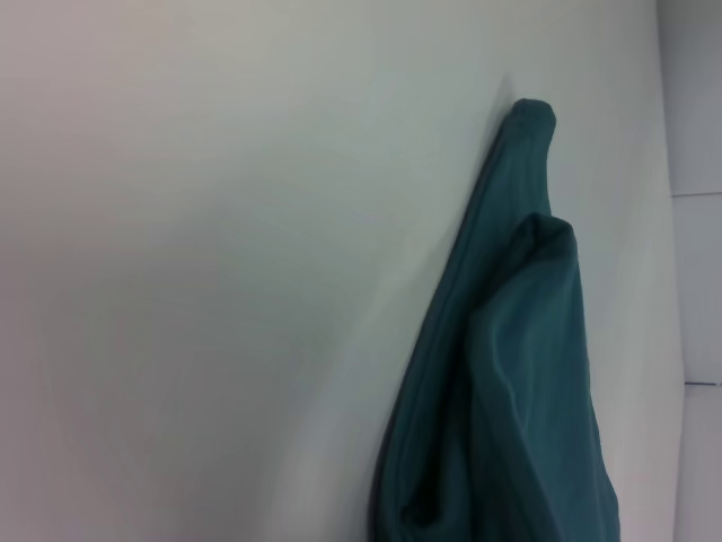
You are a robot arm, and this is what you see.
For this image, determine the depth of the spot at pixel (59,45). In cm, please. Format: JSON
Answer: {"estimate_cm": 9.9}
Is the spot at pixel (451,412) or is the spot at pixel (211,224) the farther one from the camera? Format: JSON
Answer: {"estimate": "spot at pixel (451,412)"}
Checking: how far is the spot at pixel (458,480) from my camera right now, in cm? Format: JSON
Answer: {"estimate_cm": 20.5}
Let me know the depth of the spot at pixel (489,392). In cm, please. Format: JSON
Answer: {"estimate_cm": 20.5}
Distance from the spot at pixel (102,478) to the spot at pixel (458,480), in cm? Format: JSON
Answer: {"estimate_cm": 12.5}
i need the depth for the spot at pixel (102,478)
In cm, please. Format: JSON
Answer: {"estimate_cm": 10.5}
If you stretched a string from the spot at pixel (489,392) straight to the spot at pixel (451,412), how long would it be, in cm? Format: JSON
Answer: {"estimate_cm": 1.5}
